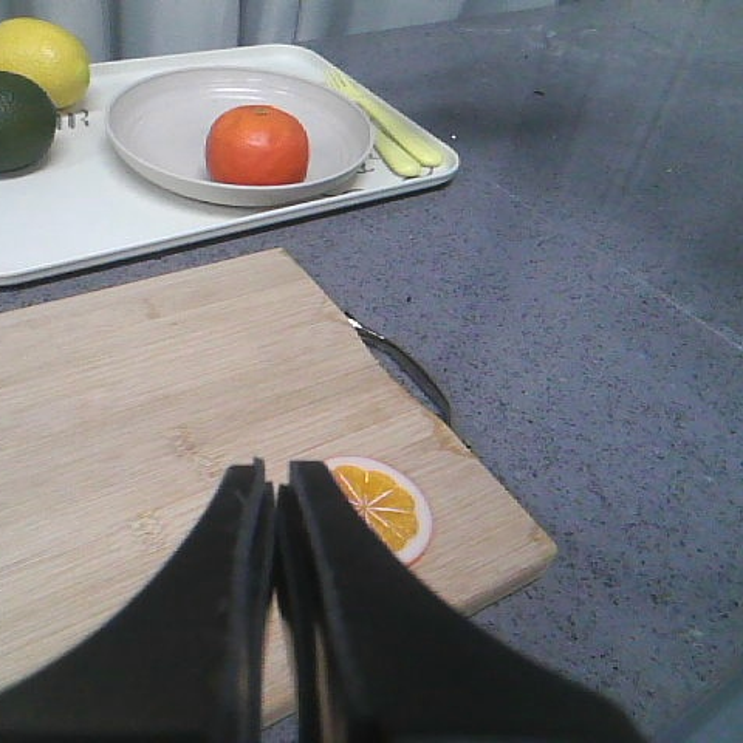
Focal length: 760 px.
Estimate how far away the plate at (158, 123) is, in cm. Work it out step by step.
True size ≈ 19.2 cm
Opposite edges: (107, 123), (371, 151)
Apparent size = sqrt((371 - 107)^2 + (151 - 123)^2) = 265 px
Distance = focal length * true size / apparent size = 760 * 19.2 / 265 = 55.1 cm
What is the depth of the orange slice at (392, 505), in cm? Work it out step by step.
True size ≈ 5.0 cm
Opposite edges: (348, 456), (426, 543)
Apparent size = sqrt((426 - 348)^2 + (543 - 456)^2) = 117 px
Distance = focal length * true size / apparent size = 760 * 5.0 / 117 = 32.5 cm
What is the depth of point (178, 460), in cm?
33.4
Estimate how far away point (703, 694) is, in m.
0.29
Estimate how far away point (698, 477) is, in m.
0.38
